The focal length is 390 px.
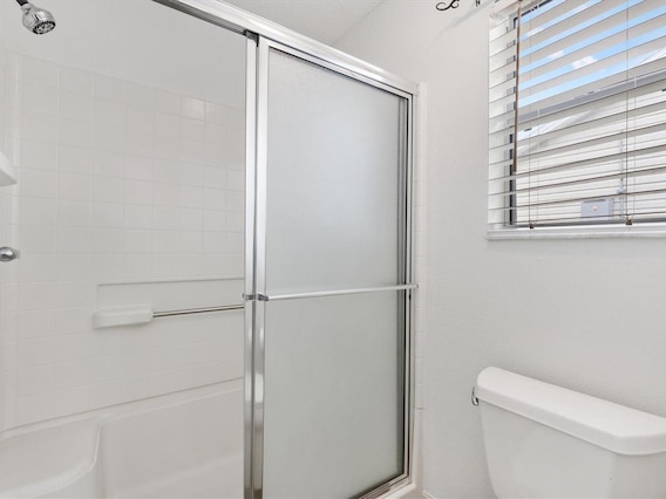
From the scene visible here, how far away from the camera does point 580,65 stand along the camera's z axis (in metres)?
1.18

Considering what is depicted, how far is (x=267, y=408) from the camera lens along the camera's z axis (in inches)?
49.4

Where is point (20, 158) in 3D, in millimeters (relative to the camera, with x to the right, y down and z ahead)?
(-1359, -396, 1753)

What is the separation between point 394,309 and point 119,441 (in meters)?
1.42

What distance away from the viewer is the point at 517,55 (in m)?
1.32

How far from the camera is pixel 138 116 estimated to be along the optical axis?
2.04 m

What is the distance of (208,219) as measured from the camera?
2265 millimetres

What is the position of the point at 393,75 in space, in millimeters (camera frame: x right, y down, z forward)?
(245, -700, 1559)

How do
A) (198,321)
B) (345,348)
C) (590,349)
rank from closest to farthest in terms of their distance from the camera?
1. (590,349)
2. (345,348)
3. (198,321)

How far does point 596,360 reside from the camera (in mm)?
1119

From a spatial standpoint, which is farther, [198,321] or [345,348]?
[198,321]

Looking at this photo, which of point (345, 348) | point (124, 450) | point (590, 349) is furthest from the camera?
point (124, 450)

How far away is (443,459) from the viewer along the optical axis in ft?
5.11

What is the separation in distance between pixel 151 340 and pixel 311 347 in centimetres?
112

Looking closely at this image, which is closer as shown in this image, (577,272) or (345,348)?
(577,272)

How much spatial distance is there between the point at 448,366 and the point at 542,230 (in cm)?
65

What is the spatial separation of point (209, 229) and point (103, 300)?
0.64m

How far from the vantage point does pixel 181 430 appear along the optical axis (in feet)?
6.64

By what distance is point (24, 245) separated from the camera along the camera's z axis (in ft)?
5.83

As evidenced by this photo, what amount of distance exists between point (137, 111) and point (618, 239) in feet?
7.07

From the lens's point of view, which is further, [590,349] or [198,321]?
[198,321]

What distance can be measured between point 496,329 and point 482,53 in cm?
102

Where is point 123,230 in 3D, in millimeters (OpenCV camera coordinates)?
(-1045, -97, 1993)
